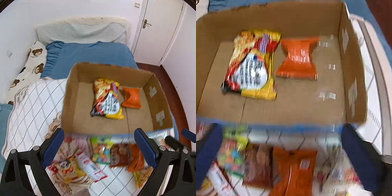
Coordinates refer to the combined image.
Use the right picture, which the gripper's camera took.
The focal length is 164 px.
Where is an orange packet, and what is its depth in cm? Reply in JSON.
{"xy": [298, 59], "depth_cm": 31.6}
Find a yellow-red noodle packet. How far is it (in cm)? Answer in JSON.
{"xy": [253, 64], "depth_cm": 31.8}
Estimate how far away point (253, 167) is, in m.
0.260
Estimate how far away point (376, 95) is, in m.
0.271
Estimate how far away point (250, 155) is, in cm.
27.2
